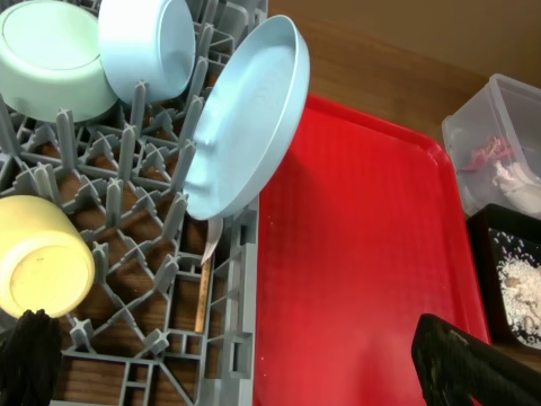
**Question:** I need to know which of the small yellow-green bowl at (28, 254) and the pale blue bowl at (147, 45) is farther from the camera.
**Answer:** pale blue bowl

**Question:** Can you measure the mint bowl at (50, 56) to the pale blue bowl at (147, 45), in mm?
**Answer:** 81

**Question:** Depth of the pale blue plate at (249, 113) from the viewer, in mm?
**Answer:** 350

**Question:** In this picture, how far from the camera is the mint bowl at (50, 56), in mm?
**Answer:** 289

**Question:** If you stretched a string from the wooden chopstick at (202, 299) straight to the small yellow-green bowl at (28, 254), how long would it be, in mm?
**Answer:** 163

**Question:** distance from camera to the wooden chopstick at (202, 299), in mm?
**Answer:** 329

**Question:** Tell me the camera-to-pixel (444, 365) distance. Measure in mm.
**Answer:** 85

